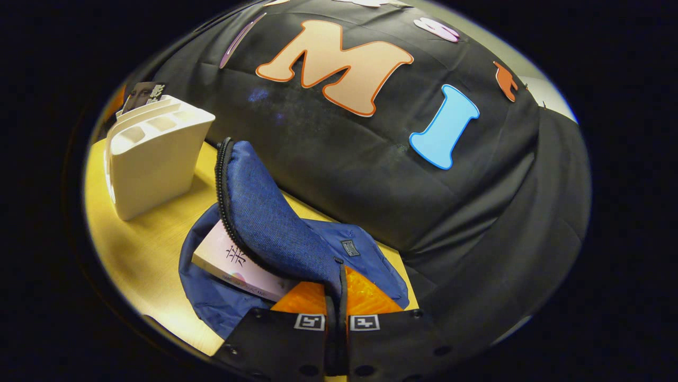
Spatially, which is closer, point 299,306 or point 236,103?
point 299,306

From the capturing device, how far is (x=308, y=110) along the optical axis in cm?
42.1

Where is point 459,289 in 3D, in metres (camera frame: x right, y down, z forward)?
(0.535, 0.481, 0.512)

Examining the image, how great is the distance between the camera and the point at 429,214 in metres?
0.530

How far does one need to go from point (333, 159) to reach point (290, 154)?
135mm

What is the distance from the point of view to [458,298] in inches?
18.84

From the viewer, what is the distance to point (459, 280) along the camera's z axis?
1.773 ft

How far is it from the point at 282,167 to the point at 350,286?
1.543 feet

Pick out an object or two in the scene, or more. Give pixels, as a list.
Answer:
- schoolbag (222, 302)

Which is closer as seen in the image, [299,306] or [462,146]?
[299,306]

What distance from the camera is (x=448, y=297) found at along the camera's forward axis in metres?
0.527

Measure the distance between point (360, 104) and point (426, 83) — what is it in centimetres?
22.9

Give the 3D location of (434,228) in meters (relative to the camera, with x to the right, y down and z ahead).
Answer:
(0.346, 0.141, 0.556)

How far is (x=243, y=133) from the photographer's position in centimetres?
47.0

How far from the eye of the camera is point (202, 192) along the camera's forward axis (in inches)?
11.92

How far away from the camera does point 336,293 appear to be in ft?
0.308

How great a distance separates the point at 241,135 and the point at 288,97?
0.723 ft

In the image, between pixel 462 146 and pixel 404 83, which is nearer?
pixel 404 83
